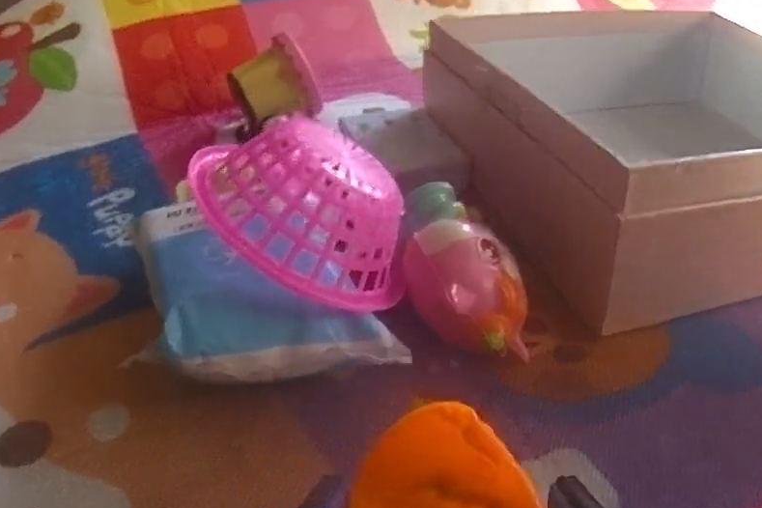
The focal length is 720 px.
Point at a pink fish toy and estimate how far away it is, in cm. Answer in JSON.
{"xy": [468, 284], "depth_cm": 22.8}
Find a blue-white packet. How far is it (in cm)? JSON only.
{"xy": [251, 327], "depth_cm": 20.8}
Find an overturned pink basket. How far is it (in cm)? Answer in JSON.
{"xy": [299, 211], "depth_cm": 20.3}
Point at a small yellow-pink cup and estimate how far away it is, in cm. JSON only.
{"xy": [275, 86], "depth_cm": 39.4}
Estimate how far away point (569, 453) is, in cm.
21.9
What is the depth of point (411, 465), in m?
0.14
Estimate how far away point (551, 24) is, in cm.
39.5
